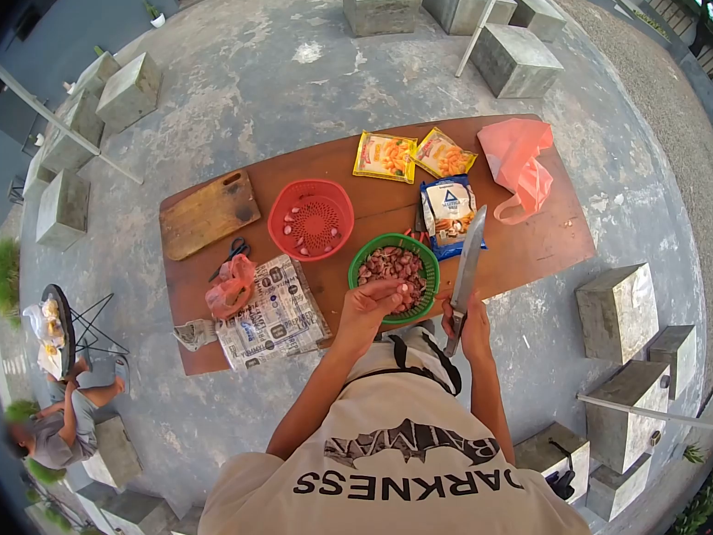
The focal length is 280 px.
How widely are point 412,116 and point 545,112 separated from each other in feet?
3.90

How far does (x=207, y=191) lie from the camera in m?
0.80

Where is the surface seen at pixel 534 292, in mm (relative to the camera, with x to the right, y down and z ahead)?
(1089, 158, 1487)

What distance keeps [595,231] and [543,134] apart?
5.186 feet

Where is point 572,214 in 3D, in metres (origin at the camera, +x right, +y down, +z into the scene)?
(0.786, -0.193, 0.798)

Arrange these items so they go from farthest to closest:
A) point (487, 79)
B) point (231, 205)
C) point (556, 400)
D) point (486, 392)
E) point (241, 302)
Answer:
point (487, 79) > point (556, 400) > point (231, 205) > point (241, 302) > point (486, 392)

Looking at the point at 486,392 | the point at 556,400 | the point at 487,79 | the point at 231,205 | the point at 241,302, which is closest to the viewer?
the point at 486,392

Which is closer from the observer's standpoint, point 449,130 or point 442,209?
point 442,209

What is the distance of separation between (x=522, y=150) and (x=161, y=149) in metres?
2.31

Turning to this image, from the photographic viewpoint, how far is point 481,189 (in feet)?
2.64

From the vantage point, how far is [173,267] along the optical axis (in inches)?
30.87

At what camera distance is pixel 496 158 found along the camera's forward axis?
764 mm

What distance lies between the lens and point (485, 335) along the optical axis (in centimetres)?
40.7

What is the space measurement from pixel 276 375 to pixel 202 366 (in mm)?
735

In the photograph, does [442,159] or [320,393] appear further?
[442,159]

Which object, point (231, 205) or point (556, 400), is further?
point (556, 400)

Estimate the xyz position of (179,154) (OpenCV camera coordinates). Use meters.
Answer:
(-1.302, -0.811, 1.647)

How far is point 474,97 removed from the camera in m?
1.68

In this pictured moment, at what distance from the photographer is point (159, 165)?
1.65 m

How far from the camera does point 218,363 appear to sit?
80.5cm

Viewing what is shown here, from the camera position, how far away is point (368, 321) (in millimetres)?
406

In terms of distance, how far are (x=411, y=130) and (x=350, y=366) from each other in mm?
745

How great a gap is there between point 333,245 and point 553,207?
76.6 cm
